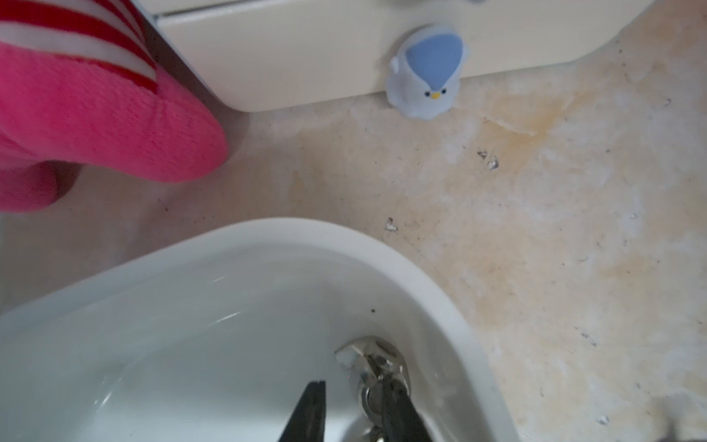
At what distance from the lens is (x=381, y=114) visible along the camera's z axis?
137mm

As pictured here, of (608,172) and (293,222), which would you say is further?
(608,172)

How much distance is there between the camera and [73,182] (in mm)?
141

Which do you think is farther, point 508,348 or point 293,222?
point 508,348

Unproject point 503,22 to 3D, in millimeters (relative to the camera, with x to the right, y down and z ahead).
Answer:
(55, -67, 105)

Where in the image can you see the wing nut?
(372, 361)

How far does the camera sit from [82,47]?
0.274ft

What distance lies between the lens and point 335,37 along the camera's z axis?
0.100 meters

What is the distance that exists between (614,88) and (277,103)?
15.7 cm

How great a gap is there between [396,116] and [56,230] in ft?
0.551

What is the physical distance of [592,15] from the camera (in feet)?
0.350

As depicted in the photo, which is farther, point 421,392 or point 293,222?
point 421,392

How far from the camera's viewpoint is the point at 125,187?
13.9 centimetres

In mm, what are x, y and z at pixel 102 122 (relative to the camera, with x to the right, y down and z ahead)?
(-76, -28, 90)

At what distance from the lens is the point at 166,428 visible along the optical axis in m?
0.121

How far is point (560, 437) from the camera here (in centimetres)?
11.4

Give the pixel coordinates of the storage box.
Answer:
[271,235]

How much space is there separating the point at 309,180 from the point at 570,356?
13.5cm

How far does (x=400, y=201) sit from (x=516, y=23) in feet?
0.247
